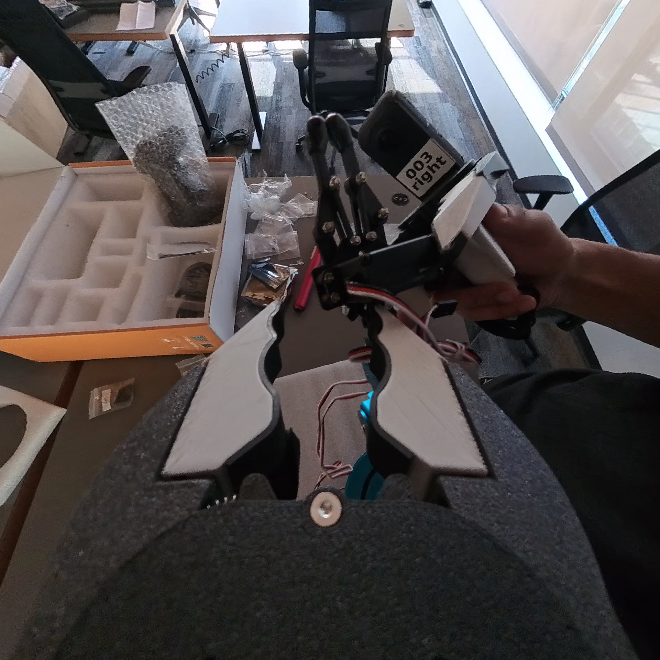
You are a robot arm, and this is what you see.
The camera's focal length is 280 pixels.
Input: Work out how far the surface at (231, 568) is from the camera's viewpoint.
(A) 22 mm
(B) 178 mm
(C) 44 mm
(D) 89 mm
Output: C
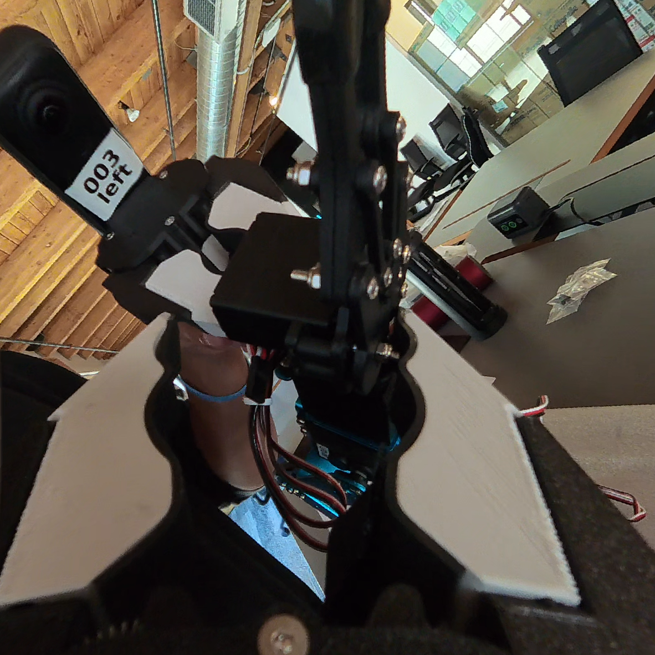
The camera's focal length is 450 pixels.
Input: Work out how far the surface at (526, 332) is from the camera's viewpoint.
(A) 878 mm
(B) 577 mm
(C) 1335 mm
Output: B
